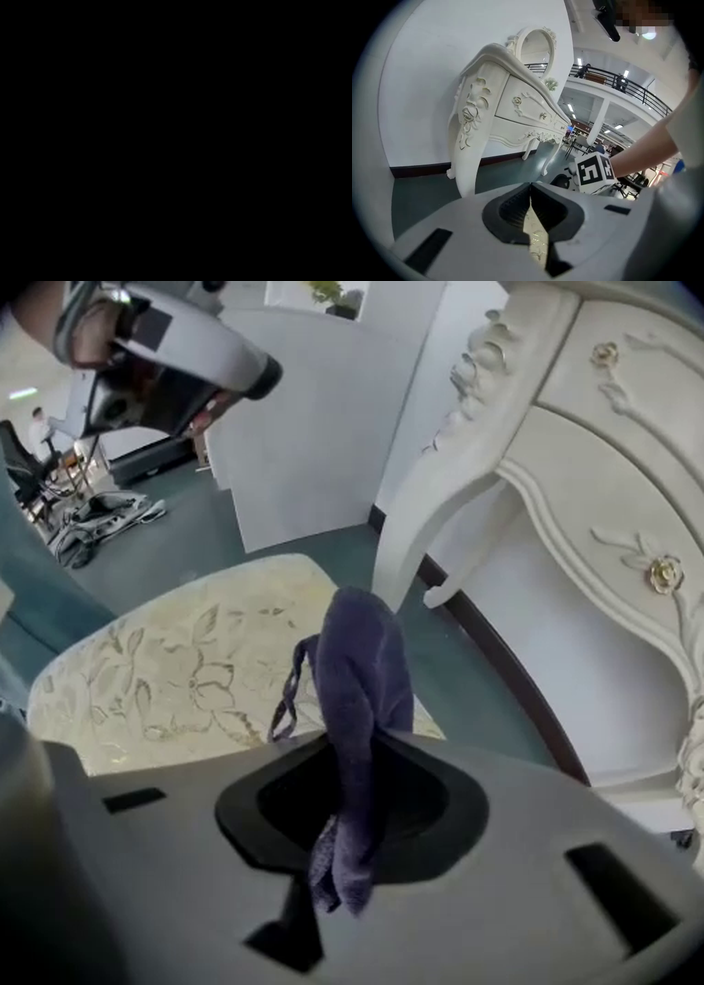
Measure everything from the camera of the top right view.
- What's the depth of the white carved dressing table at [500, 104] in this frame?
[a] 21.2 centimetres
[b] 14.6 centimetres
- a
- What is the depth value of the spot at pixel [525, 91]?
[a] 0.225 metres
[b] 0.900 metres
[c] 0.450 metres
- a
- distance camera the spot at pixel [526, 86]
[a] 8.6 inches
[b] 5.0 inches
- a
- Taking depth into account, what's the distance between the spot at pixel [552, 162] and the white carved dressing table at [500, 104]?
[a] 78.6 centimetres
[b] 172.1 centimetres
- b
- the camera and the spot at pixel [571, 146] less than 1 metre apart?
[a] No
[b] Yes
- a
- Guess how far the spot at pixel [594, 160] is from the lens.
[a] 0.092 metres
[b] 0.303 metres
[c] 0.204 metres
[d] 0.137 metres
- d
